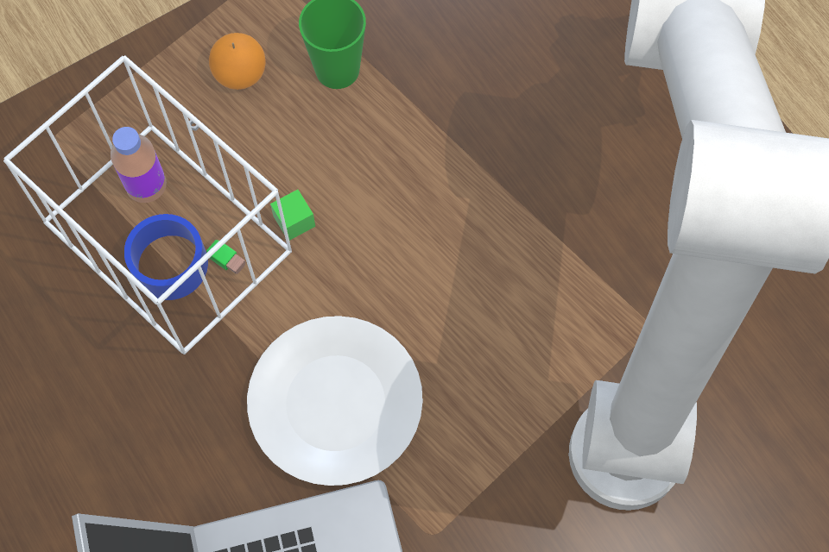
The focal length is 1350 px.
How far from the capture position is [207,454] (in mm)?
1542

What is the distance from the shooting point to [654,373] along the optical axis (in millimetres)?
1216

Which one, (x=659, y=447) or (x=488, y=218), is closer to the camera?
(x=659, y=447)

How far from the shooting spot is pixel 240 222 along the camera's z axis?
1.454 meters

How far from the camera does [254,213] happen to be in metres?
1.459

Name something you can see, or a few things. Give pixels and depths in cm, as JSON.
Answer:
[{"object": "plate", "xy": [334, 400], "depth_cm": 156.1}, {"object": "plug", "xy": [227, 258], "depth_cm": 161.0}]

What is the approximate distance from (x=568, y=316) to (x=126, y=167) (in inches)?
21.54

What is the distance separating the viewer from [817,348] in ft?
5.205

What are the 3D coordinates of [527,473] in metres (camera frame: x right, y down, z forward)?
(0.128, 0.225, 1.534)

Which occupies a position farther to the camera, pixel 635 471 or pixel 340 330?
pixel 340 330

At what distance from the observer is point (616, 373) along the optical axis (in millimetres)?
1576

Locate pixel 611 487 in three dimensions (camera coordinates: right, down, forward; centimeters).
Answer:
(21.8, 23.4, 149.2)

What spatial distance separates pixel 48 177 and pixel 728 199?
100.0 cm

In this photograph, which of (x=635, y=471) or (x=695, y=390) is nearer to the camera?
(x=695, y=390)

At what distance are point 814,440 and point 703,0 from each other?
622 millimetres

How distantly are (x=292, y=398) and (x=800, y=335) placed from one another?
60.1 cm

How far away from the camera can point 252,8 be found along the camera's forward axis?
1.756 meters

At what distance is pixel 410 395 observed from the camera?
5.086 feet
